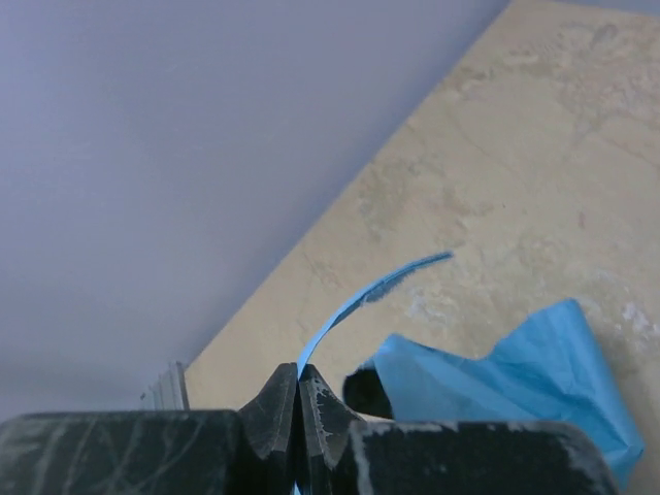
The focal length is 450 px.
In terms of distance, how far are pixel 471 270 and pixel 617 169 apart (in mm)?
146

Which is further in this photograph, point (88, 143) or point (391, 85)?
point (391, 85)

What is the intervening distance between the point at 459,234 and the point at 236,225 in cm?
30.4

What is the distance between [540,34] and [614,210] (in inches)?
9.88

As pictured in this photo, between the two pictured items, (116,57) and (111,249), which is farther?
(111,249)

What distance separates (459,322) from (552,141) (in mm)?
197

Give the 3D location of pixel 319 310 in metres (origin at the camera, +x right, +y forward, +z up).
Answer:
(-0.014, 0.556, -0.079)

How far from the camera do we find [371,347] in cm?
47.7

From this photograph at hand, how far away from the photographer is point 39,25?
0.410 metres

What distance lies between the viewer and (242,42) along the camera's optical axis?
19.40 inches

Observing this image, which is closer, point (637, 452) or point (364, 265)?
point (637, 452)

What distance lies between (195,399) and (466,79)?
574mm

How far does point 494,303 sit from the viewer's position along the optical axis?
0.408 m

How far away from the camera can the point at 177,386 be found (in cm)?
68.6

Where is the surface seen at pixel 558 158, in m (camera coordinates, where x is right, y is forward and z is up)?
(0.213, 0.430, 0.083)

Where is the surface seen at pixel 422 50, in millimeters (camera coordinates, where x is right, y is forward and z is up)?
(117, 580, 252)

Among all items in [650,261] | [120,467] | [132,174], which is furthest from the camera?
[132,174]

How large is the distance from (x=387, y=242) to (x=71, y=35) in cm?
39.3

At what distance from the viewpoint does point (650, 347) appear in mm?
319

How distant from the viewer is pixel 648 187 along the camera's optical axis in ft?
1.202

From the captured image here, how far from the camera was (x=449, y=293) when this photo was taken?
1.459 feet

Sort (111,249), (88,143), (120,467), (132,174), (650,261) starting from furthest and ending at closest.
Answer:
(111,249) → (132,174) → (88,143) → (650,261) → (120,467)

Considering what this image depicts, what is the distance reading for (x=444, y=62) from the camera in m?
0.597
